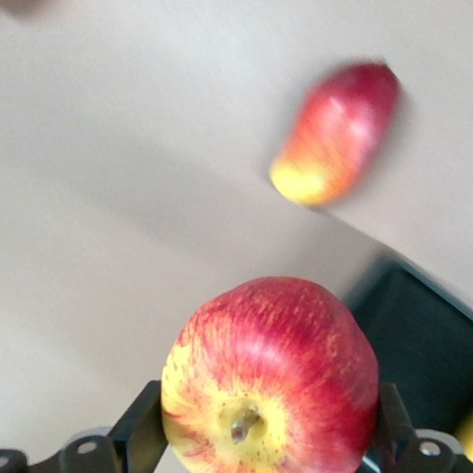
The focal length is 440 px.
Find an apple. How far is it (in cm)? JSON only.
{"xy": [270, 373], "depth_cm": 12.6}
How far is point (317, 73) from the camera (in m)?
0.357
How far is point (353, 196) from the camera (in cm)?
37.1
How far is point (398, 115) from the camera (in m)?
0.353
